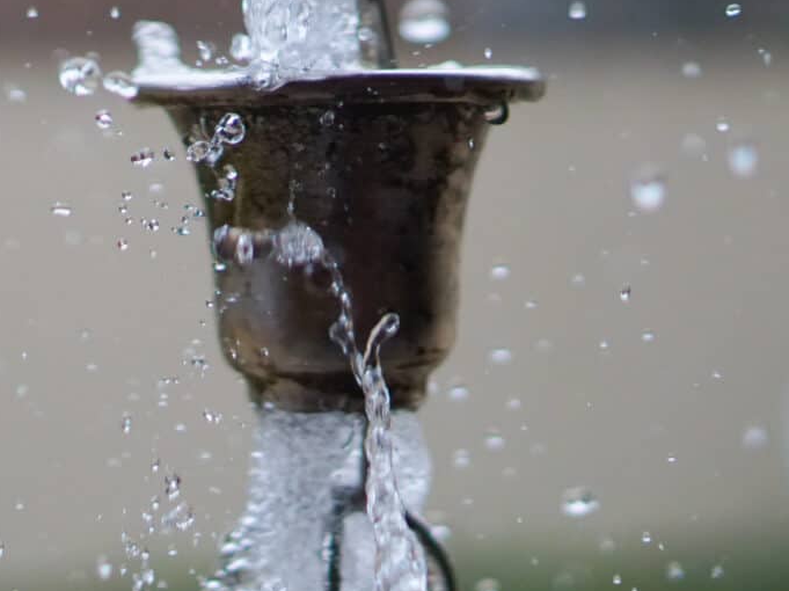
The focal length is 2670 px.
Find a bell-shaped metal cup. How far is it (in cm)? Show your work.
Pixel: (353, 206)
Endpoints: (280, 407), (388, 71)
Size in pixels = √((388 − 280)² + (407 − 71)²) = 353 px
True size ≈ 7.5 cm
Distance from the camera = focal length × true size / size in pixels = 2670 × 7.5 / 353 = 56.7 cm
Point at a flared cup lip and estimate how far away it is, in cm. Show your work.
Pixel: (349, 86)
Endpoints: (137, 89), (543, 82)
Size in pixels = √((543 − 137)² + (89 − 82)²) = 406 px
True size ≈ 8.3 cm
Distance from the camera = focal length × true size / size in pixels = 2670 × 8.3 / 406 = 54.6 cm
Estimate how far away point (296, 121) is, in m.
0.553
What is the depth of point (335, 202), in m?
0.560
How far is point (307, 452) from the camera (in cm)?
58.5
